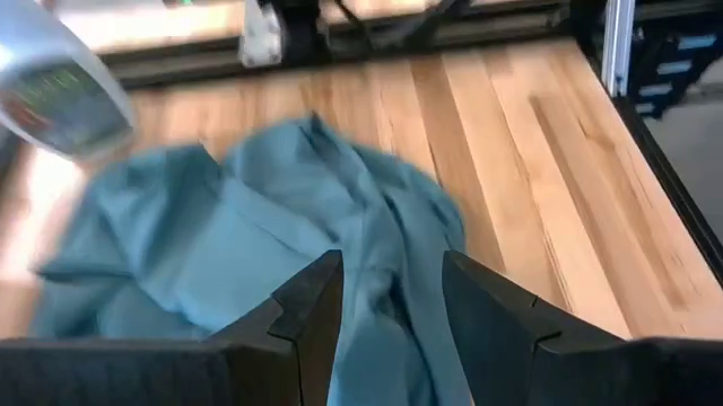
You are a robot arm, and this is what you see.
Give the depth of the cloth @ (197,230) relative to the camera. Report lengths in cm. Leave out the unit.
35.0
Please say if the cloth is on the left or right of the tool.
left
